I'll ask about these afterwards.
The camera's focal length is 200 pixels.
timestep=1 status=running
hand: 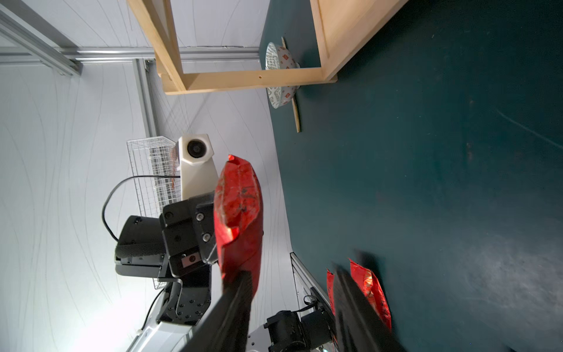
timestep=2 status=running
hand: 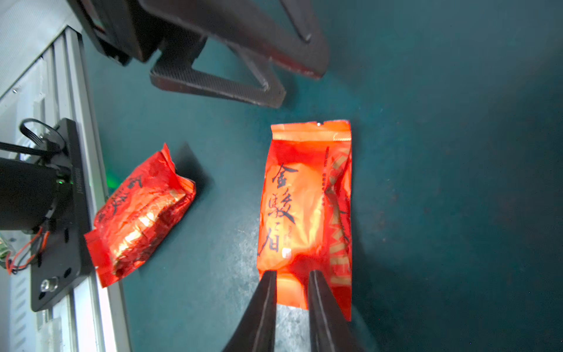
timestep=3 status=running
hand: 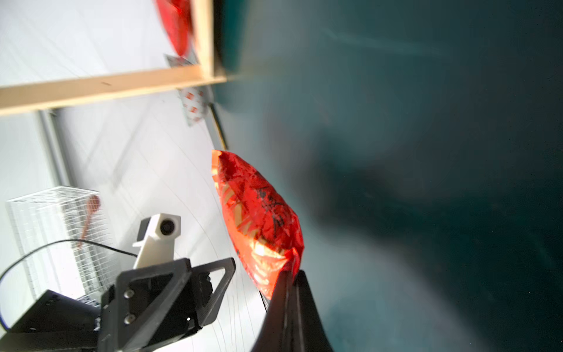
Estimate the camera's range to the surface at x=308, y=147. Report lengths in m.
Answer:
0.118 meters
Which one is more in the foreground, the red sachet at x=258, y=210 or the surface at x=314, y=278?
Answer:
the red sachet at x=258, y=210
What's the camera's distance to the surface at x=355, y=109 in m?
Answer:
0.079 meters
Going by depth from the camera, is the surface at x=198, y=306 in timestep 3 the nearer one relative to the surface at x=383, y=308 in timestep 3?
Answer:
nope
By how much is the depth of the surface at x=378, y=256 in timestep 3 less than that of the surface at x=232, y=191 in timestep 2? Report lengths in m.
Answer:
0.070 meters
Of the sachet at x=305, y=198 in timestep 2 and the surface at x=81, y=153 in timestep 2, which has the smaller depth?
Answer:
the sachet at x=305, y=198 in timestep 2
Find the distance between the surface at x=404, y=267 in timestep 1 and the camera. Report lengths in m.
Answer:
0.222 meters
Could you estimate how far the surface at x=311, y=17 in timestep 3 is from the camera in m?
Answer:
0.087 meters
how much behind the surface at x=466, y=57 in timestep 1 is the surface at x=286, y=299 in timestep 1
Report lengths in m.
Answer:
0.602 meters
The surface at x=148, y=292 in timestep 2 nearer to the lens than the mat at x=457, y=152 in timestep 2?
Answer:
nope
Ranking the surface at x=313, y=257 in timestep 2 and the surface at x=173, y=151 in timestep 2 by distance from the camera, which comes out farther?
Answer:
the surface at x=173, y=151 in timestep 2
